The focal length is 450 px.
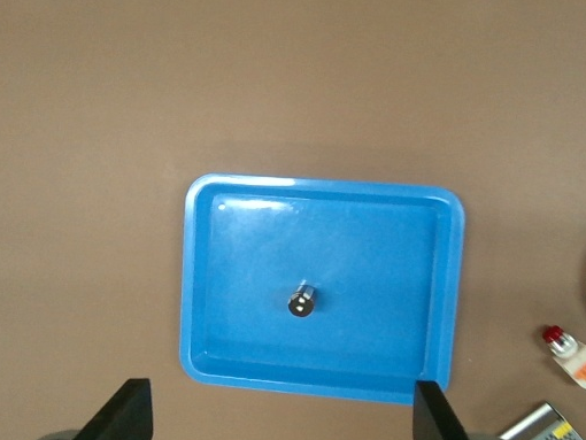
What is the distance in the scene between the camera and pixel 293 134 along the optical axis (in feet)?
1.841

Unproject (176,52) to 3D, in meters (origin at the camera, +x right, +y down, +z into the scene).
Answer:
(-0.147, -0.212, 0.575)

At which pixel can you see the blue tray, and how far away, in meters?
(216, 347), 0.582 meters

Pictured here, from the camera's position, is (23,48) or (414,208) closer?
(414,208)

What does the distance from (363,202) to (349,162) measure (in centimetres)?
5.3

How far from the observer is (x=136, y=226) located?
1.936 feet

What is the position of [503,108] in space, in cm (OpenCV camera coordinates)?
(25.4, -13.4, 52.9)

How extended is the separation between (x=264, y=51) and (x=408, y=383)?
1.480 ft

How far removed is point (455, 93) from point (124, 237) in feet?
1.499

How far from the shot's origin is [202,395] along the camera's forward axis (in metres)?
0.589

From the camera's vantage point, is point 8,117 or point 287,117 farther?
point 8,117

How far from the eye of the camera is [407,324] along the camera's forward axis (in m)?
0.551

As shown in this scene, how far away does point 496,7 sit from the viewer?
0.526 m

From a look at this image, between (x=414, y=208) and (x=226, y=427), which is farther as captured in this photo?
(x=226, y=427)

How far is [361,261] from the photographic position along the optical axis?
55.5 cm

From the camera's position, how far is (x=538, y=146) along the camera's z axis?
20.72 inches

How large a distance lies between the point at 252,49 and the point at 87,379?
48.9 cm

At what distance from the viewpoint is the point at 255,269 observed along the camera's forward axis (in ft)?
1.876
